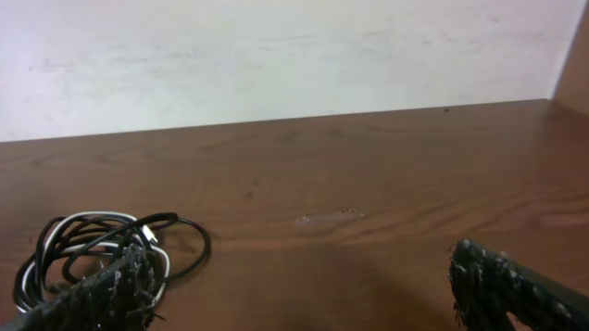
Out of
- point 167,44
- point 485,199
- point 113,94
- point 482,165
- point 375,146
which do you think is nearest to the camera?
point 485,199

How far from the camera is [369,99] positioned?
59.3 centimetres

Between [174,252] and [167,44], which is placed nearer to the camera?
[174,252]

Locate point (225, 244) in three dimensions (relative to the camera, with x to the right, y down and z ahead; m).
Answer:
(-0.075, 0.086, 0.329)

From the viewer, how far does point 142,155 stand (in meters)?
0.515

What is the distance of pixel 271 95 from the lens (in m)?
0.579

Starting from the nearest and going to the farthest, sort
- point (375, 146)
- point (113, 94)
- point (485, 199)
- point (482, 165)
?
point (485, 199) < point (482, 165) < point (375, 146) < point (113, 94)

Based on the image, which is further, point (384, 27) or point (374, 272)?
point (384, 27)

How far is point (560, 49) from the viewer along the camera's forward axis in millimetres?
564

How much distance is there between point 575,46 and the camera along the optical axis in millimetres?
556

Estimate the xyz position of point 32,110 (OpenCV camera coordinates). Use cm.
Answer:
(-50.9, -10.6, 57.5)

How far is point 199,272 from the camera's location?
299mm

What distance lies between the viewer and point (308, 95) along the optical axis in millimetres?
583

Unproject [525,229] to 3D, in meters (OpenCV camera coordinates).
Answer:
(0.248, 0.069, 0.321)

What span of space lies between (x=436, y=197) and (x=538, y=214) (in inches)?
4.20

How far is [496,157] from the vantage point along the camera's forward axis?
1.459 feet

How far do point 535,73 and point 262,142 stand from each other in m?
0.549

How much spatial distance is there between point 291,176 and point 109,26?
1.338 ft

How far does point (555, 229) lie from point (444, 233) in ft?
0.381

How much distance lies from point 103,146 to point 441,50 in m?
0.652

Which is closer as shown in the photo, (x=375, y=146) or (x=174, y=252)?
(x=174, y=252)

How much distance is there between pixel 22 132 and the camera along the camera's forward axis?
0.597 metres

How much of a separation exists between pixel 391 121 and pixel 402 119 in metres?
0.027
